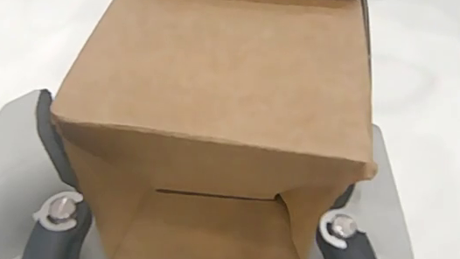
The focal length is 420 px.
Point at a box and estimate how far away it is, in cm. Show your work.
Pixel: (212, 109)
Endpoints: (53, 117), (371, 141)
Span in the image = √((371 − 53)² + (141 − 117)²) = 319 px
Physical span ≈ 7.6 cm
Depth = focal length × physical span ÷ span in the image = 420 × 7.6 ÷ 319 = 10.0 cm
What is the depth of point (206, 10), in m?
0.129
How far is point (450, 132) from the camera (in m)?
0.217
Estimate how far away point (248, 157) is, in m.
0.102
